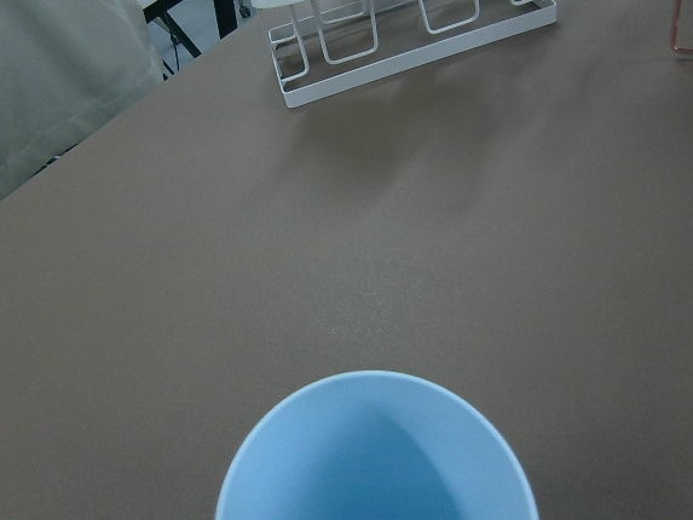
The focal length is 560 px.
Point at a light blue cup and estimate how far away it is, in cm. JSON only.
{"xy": [364, 444], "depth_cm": 16.9}
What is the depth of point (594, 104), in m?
0.357
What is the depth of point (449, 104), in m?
0.397
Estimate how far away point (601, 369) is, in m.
0.234
